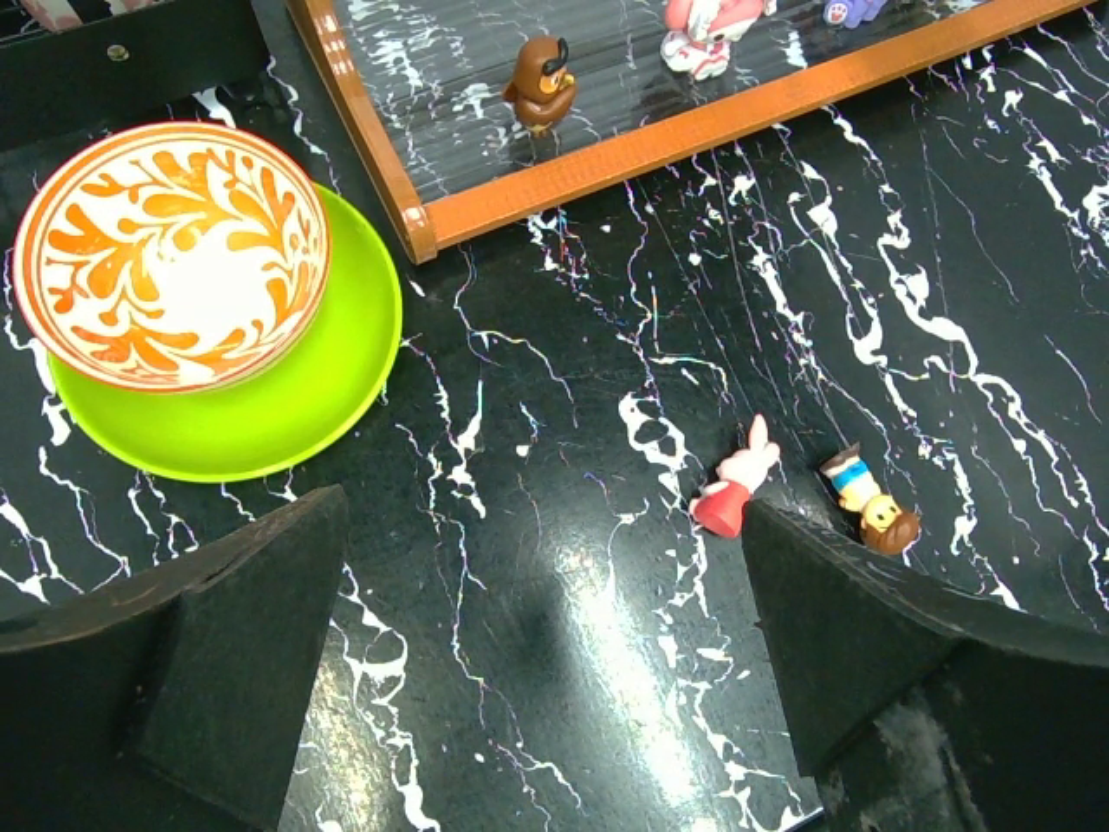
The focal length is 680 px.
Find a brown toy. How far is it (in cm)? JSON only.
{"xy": [541, 91], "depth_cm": 30.3}
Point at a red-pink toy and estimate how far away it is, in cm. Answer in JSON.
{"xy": [718, 510], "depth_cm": 29.8}
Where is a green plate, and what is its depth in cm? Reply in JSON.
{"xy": [260, 425], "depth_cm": 30.1}
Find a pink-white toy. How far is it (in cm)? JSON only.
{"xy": [706, 26], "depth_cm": 31.4}
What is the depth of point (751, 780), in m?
0.29
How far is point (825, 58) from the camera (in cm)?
39.4
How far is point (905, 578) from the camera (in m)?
0.10
